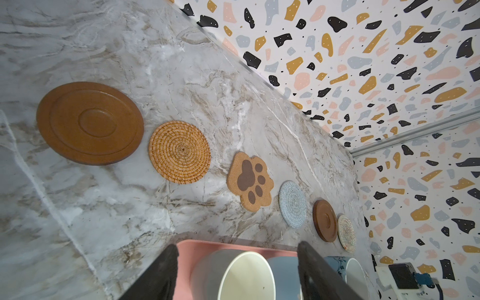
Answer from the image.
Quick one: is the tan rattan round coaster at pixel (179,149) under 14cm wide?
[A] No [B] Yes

[B]

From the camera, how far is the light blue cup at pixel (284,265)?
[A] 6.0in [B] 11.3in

[B]

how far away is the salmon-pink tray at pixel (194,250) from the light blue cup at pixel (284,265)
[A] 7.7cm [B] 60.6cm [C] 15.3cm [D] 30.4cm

[C]

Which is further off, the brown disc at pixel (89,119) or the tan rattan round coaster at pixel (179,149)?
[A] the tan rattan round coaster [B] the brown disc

[A]

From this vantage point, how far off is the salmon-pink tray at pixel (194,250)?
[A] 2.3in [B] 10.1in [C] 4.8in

[B]

